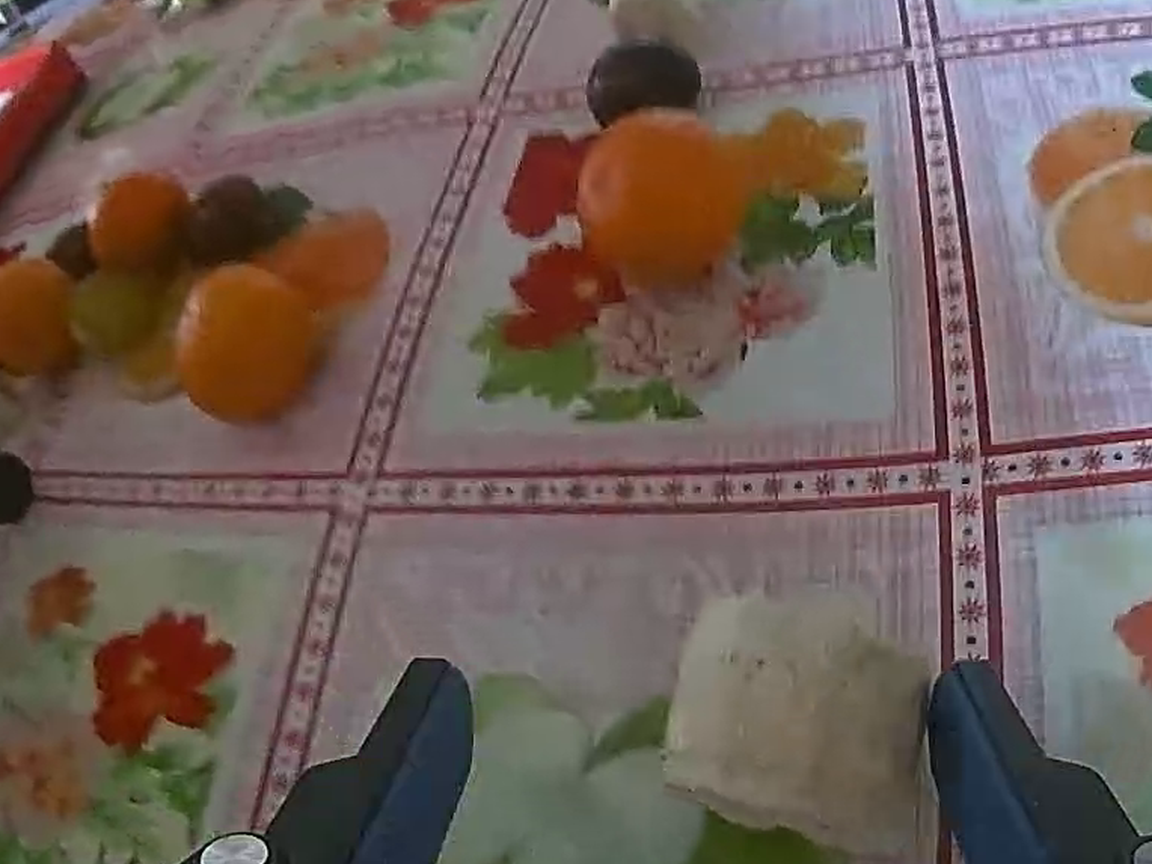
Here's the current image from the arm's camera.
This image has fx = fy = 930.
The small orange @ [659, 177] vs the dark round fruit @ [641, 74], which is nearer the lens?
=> That's the small orange.
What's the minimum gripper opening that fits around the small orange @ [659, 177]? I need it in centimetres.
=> My estimate is 3.5 cm.
